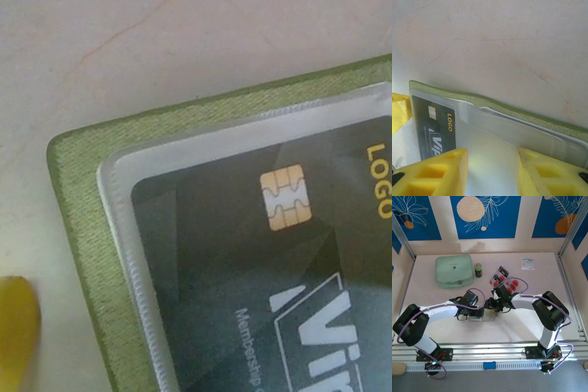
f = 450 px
<question>Which way to the black VIP card at pixel (320,258) from the tool tip, left or right?</question>
<answer>Right.</answer>
